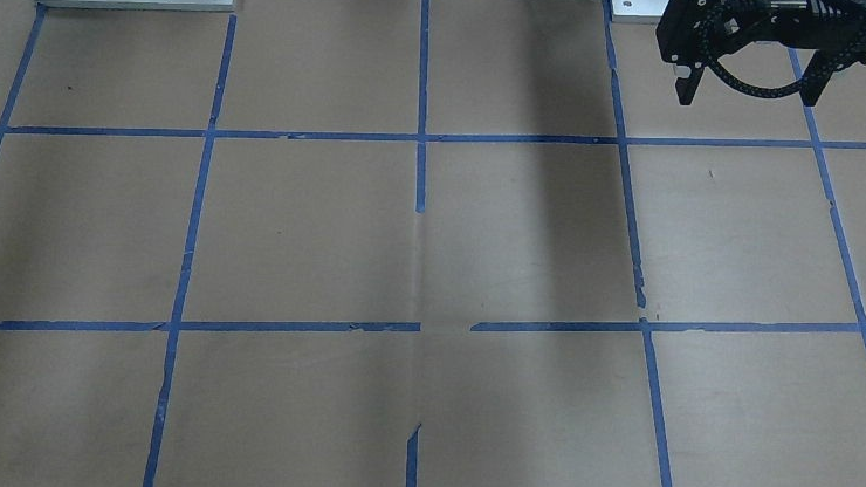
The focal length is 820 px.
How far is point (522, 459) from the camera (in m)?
0.79
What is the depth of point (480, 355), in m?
0.84
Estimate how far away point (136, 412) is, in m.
0.80
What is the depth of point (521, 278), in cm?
88.3
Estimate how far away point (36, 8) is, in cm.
103.9
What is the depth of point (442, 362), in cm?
83.2
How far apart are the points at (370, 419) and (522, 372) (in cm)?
15.9
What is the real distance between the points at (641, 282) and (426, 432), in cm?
28.2
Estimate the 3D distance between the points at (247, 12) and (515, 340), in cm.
55.3
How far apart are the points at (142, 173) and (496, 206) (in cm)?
40.6
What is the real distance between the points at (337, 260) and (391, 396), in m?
0.16
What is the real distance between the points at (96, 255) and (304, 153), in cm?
24.7
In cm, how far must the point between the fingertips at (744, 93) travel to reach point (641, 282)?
33.7
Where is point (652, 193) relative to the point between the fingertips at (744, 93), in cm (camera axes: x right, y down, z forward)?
0.4, 6.9, 34.9
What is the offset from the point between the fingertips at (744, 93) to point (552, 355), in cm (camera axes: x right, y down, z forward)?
-12.0, 23.7, 24.5
